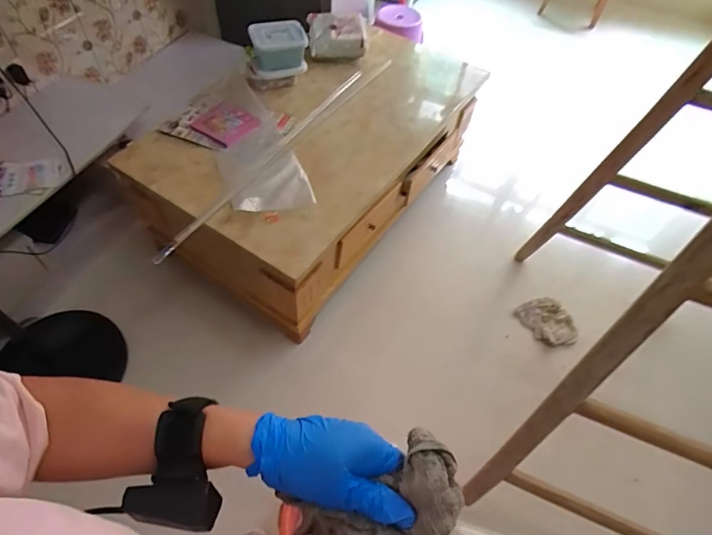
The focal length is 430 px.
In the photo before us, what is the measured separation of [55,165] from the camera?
1.30m

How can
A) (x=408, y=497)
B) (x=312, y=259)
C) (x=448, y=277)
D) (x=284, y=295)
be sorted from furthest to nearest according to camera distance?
(x=448, y=277), (x=284, y=295), (x=312, y=259), (x=408, y=497)

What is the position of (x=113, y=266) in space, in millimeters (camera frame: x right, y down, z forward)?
(-857, -2, 1496)

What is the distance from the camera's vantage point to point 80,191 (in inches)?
58.69

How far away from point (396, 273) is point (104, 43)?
143.8cm

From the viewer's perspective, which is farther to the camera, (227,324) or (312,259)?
(227,324)

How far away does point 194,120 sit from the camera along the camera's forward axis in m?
1.50

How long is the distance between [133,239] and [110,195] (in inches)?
7.06

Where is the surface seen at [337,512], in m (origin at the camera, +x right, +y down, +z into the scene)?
(-0.016, 0.199, 0.347)

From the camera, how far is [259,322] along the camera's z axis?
61.23 inches

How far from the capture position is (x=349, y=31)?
1688mm

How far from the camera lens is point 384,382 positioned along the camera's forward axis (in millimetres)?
1704

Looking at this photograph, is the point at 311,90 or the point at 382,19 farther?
the point at 382,19

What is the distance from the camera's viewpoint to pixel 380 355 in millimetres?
1755

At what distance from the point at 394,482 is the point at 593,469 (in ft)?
4.91

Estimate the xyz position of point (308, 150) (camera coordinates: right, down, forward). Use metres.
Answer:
(-0.158, -0.386, 1.439)

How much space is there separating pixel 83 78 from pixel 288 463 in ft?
5.86

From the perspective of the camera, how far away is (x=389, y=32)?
2.03 metres

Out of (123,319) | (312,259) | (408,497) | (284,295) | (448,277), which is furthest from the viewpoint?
(448,277)

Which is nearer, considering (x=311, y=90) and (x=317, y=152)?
(x=317, y=152)

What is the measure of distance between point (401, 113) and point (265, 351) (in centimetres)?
101.1

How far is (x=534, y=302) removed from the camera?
1.69 meters

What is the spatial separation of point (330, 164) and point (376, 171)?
5.92 inches
